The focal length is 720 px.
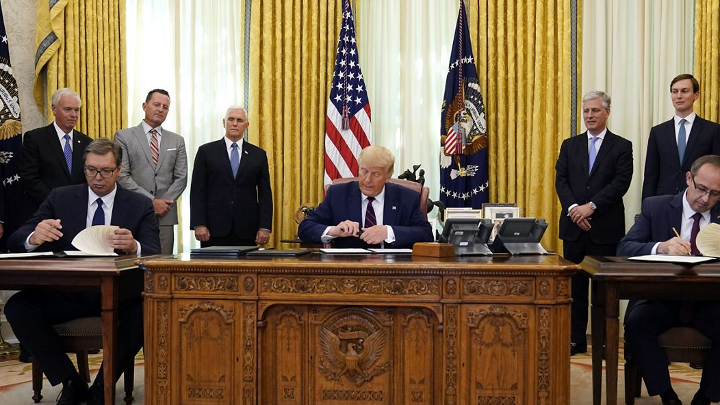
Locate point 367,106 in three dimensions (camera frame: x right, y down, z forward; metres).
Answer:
(0.07, -0.87, 6.52)

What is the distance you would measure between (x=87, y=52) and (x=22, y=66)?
55cm

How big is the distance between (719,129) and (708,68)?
101cm

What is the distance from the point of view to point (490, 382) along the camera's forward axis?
306cm

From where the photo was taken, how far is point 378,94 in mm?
6835

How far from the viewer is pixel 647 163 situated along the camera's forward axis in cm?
531

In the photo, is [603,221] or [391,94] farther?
[391,94]

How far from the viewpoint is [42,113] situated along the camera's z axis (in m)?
6.46

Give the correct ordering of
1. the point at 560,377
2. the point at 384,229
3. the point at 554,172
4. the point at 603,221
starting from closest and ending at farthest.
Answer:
the point at 560,377, the point at 384,229, the point at 603,221, the point at 554,172

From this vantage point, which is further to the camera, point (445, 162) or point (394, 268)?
point (445, 162)

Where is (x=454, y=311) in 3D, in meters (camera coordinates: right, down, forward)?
(0.41, 0.47, 3.08)

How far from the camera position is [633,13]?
6.27 meters

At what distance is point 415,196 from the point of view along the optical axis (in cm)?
423

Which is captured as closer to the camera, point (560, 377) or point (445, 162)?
point (560, 377)

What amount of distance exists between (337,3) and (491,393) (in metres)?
4.59

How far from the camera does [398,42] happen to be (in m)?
6.79

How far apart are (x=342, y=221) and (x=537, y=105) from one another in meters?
2.97

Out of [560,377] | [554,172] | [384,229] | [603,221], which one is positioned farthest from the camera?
[554,172]

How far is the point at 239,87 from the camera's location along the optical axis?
22.4 feet

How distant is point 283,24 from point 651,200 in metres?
4.04

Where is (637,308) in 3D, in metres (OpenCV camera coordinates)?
(1.42, 0.54, 3.61)

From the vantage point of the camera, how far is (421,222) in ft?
13.9

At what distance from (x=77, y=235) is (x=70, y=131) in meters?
2.05
